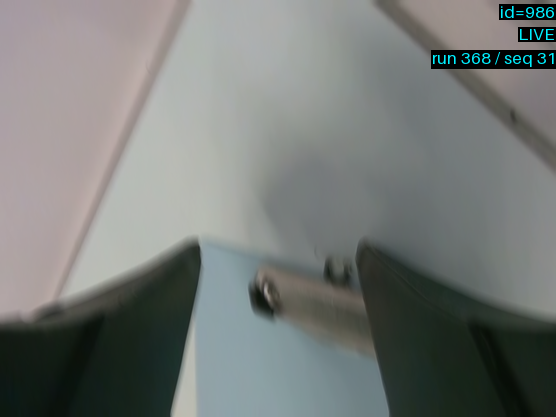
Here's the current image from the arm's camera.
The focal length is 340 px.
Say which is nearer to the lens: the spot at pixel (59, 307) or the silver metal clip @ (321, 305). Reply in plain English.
It looks like the spot at pixel (59, 307) is nearer.
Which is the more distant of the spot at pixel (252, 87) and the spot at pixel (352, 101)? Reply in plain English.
My answer is the spot at pixel (252, 87).
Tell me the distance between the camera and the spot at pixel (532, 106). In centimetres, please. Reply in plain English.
Looks like 14.4 cm.
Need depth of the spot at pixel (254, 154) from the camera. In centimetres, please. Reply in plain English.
23.8 cm or so.
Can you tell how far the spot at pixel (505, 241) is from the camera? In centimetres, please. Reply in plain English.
Looks like 14.8 cm.
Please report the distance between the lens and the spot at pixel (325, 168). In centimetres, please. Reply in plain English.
20.4 cm.
